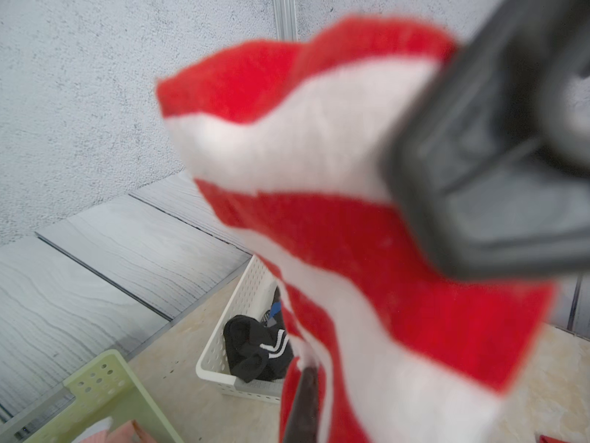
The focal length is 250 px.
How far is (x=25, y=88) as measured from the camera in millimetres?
334

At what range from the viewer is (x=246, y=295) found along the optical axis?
49.4 cm

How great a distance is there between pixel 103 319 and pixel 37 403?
0.126 metres

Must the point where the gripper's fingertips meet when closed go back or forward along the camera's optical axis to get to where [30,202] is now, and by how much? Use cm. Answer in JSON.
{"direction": "forward", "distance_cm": 26.5}

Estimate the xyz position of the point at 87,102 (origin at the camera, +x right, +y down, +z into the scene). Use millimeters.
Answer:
(-286, -154, 376)

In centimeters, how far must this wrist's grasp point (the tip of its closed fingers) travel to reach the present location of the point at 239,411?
35.1

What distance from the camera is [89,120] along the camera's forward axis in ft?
1.250

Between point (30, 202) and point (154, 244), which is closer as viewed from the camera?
point (30, 202)

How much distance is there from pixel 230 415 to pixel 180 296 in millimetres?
268

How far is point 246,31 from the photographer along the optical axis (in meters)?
0.522

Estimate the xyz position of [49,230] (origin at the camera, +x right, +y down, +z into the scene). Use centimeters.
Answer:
(-34.5, 1.4, 37.7)

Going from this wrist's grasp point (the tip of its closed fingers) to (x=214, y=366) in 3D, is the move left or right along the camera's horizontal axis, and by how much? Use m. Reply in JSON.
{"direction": "left", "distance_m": 0.127}

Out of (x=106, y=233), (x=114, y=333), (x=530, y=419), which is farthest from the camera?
(x=114, y=333)

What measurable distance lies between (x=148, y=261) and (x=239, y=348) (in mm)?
250

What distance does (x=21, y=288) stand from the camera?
0.367 meters

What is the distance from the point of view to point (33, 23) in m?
0.328

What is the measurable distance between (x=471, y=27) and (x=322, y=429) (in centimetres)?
52.9

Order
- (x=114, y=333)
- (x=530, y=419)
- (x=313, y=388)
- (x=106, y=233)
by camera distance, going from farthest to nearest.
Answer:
(x=114, y=333)
(x=106, y=233)
(x=530, y=419)
(x=313, y=388)

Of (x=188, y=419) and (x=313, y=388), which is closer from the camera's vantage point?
(x=313, y=388)

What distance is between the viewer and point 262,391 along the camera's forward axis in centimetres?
30.7

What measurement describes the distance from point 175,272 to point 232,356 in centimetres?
24.5

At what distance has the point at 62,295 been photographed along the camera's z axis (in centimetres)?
40.0

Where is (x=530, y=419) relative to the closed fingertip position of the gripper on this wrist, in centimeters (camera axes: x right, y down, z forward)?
(32.3, 20.3, 21.7)

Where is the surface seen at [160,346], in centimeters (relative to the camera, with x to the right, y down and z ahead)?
(-24.3, 21.5, 45.9)

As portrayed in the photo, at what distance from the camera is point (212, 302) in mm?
529

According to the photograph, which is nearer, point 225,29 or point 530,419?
point 530,419

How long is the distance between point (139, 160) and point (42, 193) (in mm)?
125
